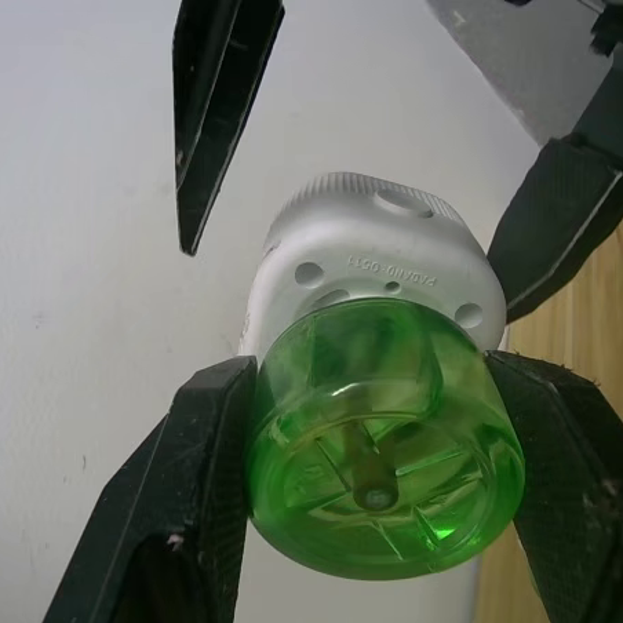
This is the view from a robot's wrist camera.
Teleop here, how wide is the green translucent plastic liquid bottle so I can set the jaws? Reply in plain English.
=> The green translucent plastic liquid bottle: about 3.7cm.
